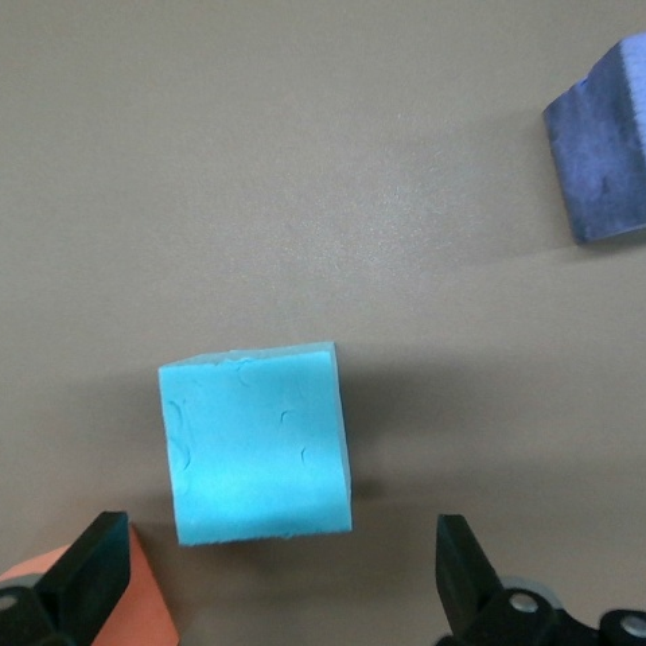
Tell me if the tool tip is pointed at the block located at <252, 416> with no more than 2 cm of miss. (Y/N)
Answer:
N.
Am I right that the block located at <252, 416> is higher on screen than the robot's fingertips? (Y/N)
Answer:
Y.
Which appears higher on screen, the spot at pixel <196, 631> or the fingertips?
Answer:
The fingertips.
